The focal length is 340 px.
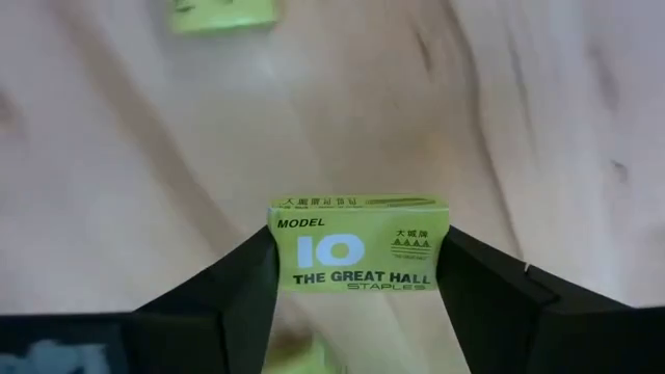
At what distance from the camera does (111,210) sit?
0.444 feet

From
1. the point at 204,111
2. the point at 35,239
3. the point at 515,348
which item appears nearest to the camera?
the point at 515,348

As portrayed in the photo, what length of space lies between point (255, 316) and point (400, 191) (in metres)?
0.073

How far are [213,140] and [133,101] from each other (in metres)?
0.030

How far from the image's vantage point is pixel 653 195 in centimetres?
12.6

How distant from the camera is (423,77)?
11.3 centimetres

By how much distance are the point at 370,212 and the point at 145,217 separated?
9.7cm

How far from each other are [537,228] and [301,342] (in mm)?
115

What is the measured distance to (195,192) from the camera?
13.1cm

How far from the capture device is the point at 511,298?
66 mm

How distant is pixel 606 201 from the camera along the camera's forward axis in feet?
0.419

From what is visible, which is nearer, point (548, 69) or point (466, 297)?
point (466, 297)

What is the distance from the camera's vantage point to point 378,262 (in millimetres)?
94

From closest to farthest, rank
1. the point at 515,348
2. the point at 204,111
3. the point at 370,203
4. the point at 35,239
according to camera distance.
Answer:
the point at 515,348, the point at 370,203, the point at 204,111, the point at 35,239

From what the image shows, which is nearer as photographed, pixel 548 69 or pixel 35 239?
pixel 548 69

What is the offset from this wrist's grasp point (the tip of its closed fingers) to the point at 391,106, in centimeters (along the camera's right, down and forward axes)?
(1.0, -4.6, 0.8)

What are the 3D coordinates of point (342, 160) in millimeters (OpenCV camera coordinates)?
(4, -9, 125)

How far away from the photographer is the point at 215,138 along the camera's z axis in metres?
0.123

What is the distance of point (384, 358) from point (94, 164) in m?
0.152

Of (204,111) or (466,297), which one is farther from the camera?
(204,111)

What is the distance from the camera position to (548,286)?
65 millimetres

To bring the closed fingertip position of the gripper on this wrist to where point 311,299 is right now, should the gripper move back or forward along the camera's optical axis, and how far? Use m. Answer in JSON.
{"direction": "forward", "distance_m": 0.040}

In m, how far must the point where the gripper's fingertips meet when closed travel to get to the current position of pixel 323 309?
0.058

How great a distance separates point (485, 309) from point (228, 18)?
4.31 inches

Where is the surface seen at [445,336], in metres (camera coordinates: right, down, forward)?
(0.052, 0.070, 0.155)

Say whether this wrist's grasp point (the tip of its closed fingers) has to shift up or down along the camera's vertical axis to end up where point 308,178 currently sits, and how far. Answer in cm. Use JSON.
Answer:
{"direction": "up", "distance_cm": 2.1}

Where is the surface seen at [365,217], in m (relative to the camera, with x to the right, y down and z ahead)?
(0.009, 0.009, 0.091)
